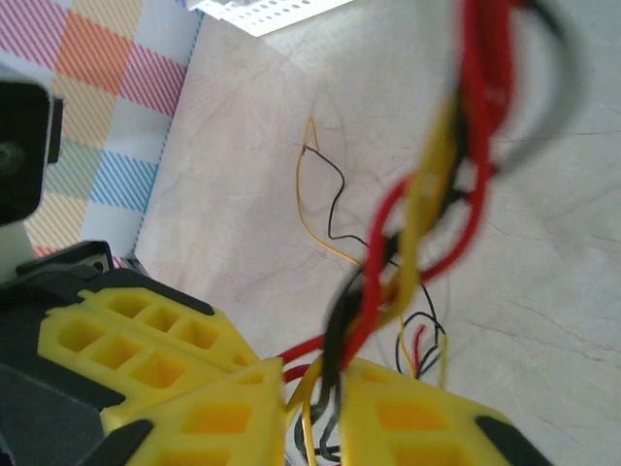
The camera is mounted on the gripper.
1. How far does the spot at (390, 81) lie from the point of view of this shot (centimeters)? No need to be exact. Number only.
27
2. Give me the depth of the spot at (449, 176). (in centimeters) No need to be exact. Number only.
7
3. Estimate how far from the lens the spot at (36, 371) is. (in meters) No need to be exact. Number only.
0.09
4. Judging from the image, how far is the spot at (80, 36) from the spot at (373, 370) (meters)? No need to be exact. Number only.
0.66
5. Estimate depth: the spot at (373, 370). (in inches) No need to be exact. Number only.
3
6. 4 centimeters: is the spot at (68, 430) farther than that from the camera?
yes
